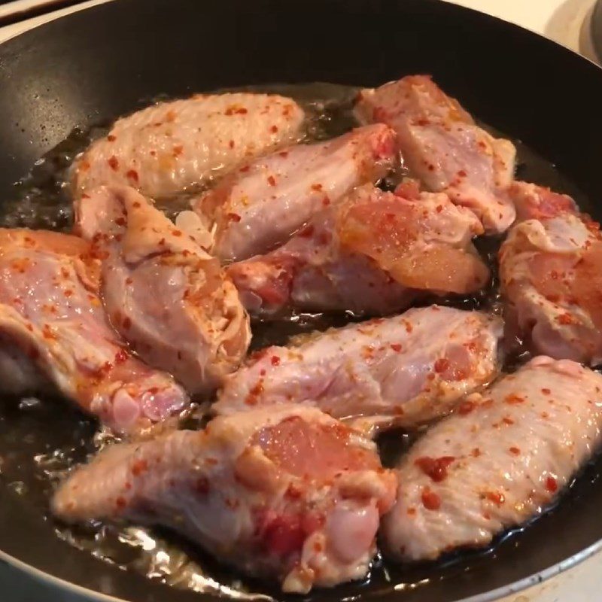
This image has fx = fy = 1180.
How much jaw opening does the chicken meat at (248,493) require? Use inches.
Answer:
1.8 inches
What's the physical length of the chicken meat at (248,493)? Use inches.
Answer:
3.5 inches
what is distance of the red chili flake at (435,466) to the camera
Use inches.
Answer:
13.4 inches
